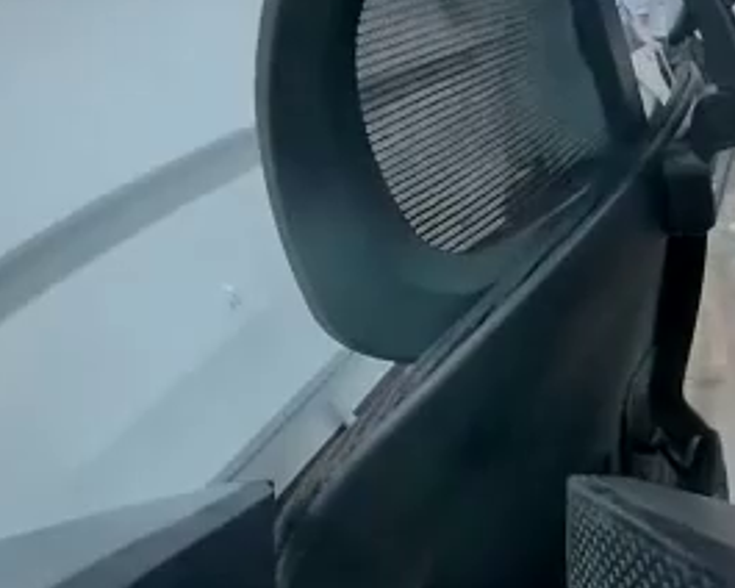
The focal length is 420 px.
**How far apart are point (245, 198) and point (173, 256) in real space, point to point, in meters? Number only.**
0.37

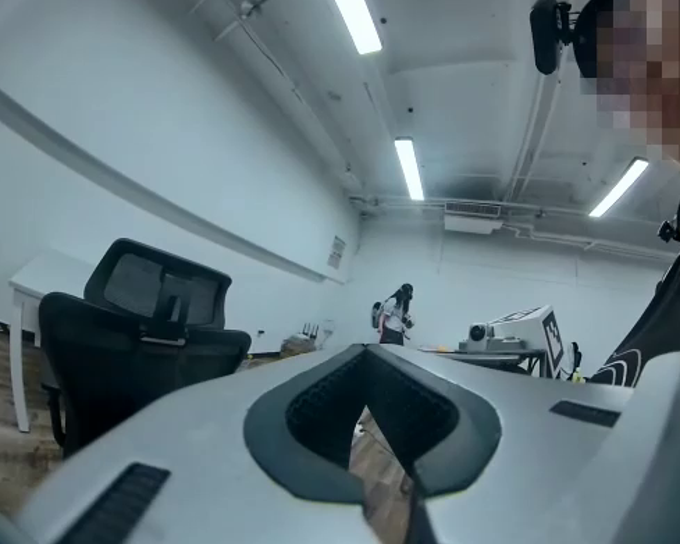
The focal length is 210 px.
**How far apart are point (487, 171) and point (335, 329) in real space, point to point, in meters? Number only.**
3.55

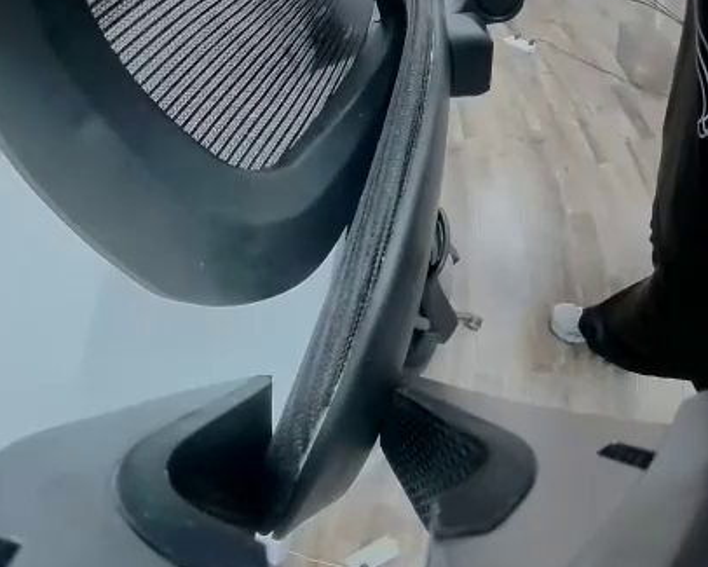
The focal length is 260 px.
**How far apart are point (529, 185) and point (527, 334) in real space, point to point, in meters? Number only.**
0.59

